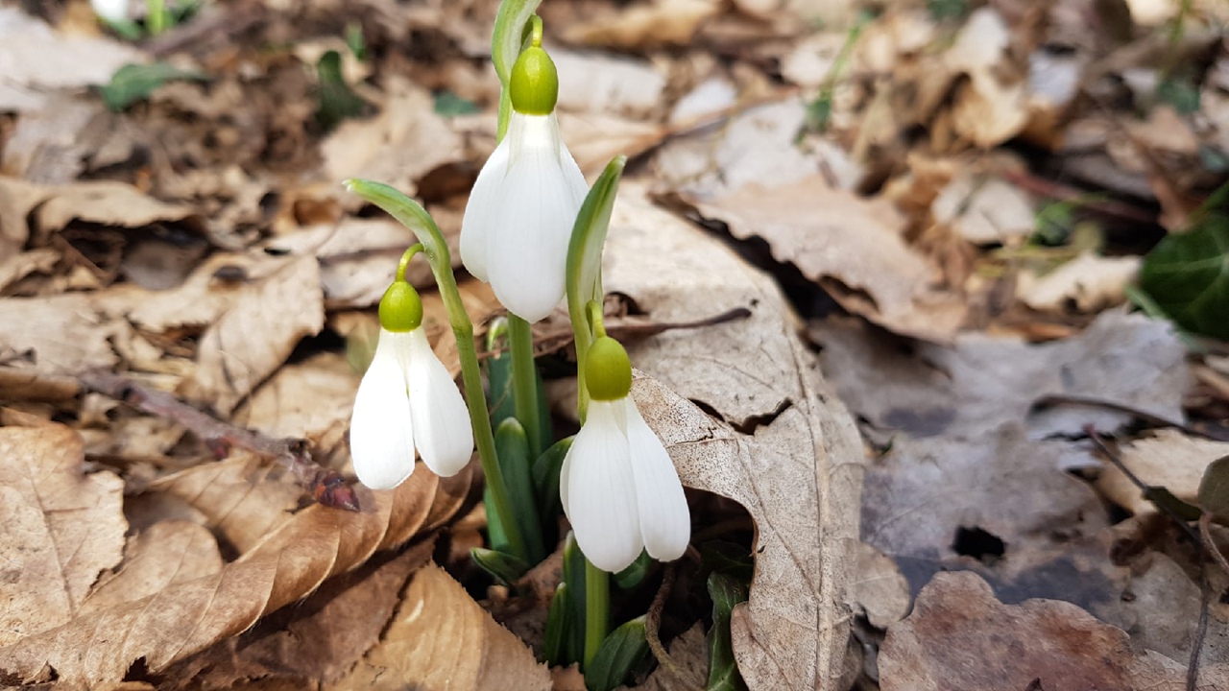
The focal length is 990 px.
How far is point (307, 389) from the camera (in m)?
0.164
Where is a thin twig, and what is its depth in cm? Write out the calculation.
Location: (231, 437)
Edge pixels: (86, 372), (356, 498)
Apparent span = sqrt((356 - 86)^2 + (498 - 372)^2) = 298 px
Actual span: about 4.5 cm
Distance from the camera = focal length * actual span / apparent span = 990 * 4.5 / 298 = 14.9 cm
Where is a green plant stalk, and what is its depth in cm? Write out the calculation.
Location: (462, 337)
Edge pixels: (389, 186), (525, 559)
Apparent span = sqrt((525 - 389)^2 + (559 - 186)^2) = 397 px
Actual span: about 4.3 cm
Distance from the camera = focal length * actual span / apparent span = 990 * 4.3 / 397 = 10.7 cm
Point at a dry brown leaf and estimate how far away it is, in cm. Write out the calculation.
Location: (747, 438)
Edge pixels: (640, 191), (836, 681)
Apparent span = sqrt((836 - 640)^2 + (681 - 191)^2) = 528 px
Actual span: about 7.0 cm
Distance from the camera = focal length * actual span / apparent span = 990 * 7.0 / 528 = 13.1 cm
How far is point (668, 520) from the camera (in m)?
0.097
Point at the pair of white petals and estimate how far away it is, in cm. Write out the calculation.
Location: (525, 217)
Edge pixels: (513, 313), (535, 116)
Apparent span = sqrt((535 - 513)^2 + (313 - 116)^2) = 198 px
Actual span: about 1.9 cm
Distance from the camera = focal length * actual span / apparent span = 990 * 1.9 / 198 = 9.5 cm
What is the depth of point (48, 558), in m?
0.126
